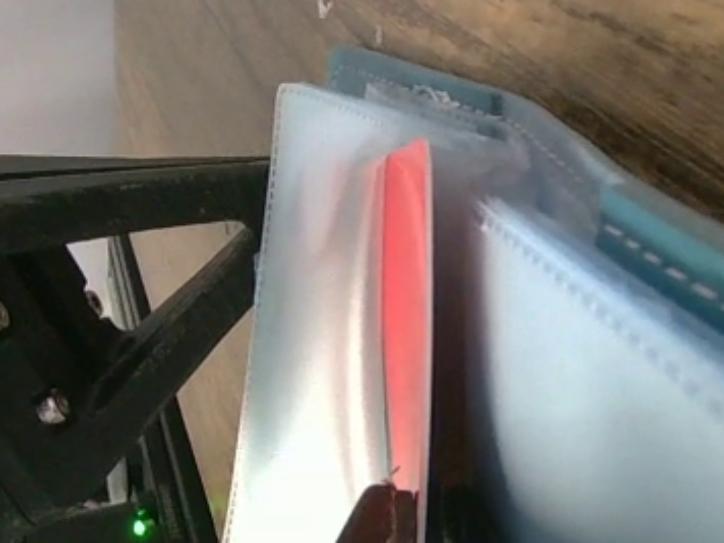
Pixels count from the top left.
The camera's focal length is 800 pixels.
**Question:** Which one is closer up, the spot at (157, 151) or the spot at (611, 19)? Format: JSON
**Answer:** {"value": "spot at (611, 19)"}

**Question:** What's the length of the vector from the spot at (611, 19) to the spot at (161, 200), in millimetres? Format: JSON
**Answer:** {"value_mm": 94}

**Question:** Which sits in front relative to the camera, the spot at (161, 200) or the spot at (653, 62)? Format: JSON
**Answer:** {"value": "spot at (653, 62)"}

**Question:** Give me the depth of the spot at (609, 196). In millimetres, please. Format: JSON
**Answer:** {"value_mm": 83}

